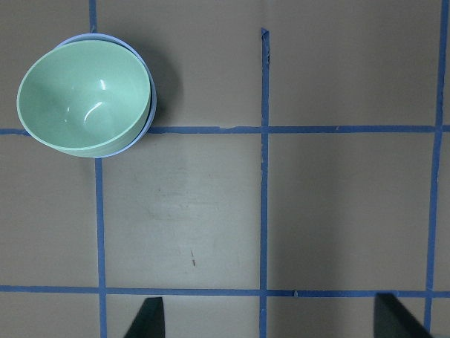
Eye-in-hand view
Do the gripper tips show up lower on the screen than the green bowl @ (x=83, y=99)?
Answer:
Yes.
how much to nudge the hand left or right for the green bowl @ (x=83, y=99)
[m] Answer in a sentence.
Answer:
The side offset from the fingertips to the green bowl @ (x=83, y=99) works out to 0.229 m to the left.
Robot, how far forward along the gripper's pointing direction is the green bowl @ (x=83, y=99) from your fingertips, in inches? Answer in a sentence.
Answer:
The remaining forward travel before the fingers are even with the green bowl @ (x=83, y=99) is 12.9 in.
